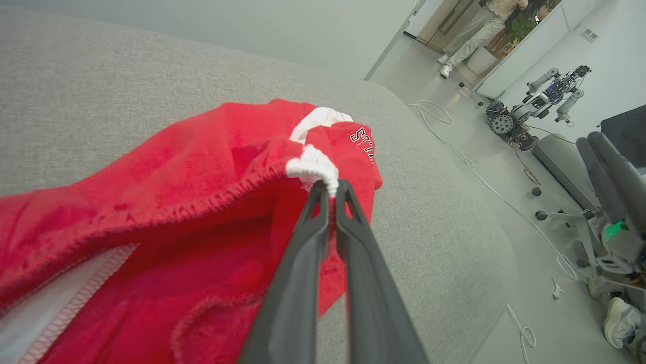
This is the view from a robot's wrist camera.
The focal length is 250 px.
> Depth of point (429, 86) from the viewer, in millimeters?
2263 millimeters.
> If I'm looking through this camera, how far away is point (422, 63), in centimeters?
261.8 centimeters.
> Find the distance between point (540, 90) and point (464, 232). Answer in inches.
106.8 inches.
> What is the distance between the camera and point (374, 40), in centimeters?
71.0 centimeters.
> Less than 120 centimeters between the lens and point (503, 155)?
Nope.
